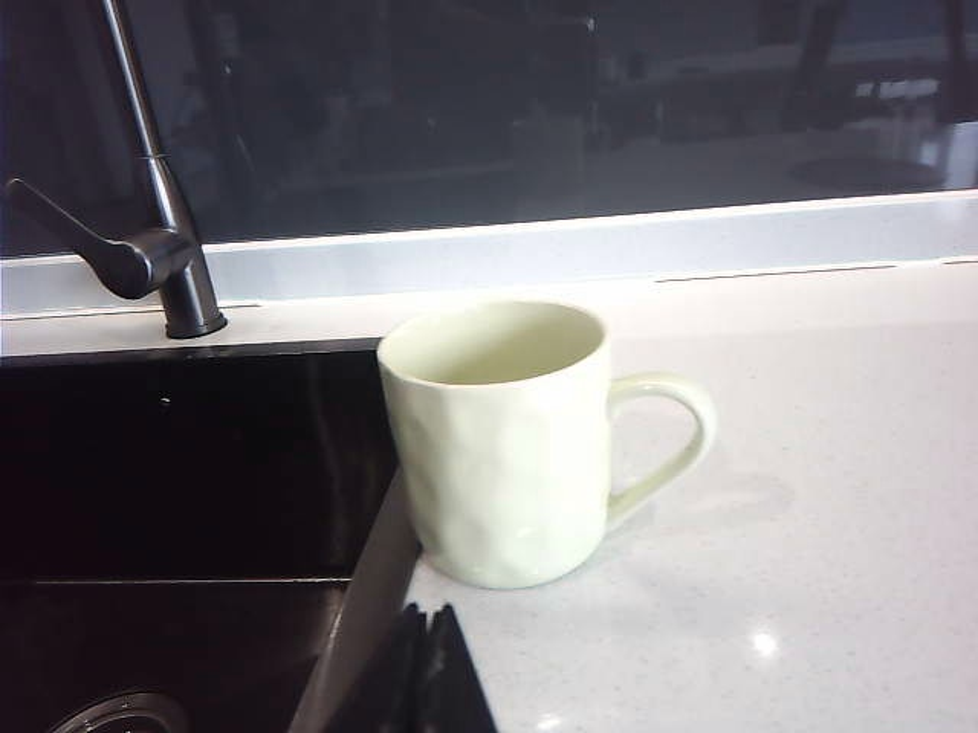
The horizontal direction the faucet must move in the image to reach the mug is right.
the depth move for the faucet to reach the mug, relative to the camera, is closer
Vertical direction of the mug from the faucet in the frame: down
